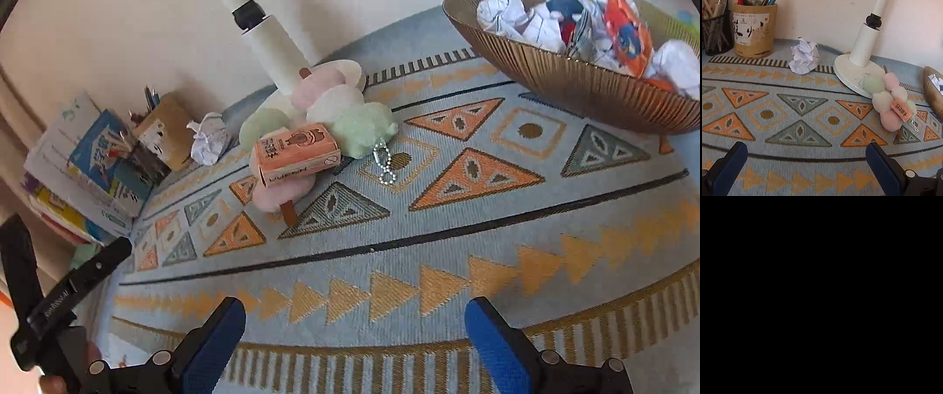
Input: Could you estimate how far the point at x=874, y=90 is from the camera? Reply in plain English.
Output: In camera coordinates, the point at x=874, y=90 has a depth of 24.3 centimetres.
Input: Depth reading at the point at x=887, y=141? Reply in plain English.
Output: The z-distance from the camera to the point at x=887, y=141 is 21.2 centimetres.
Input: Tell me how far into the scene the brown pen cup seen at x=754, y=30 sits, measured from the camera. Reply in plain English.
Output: Seen from the camera, the brown pen cup seen at x=754, y=30 lies at a depth of 23.3 centimetres.
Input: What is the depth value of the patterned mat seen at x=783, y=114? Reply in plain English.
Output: In this image, the depth of the patterned mat seen at x=783, y=114 is roughly 19.9 centimetres.
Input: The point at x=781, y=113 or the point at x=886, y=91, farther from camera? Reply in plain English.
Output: Measured from the camera, the farther of the point at x=781, y=113 and the point at x=886, y=91 is the point at x=886, y=91.
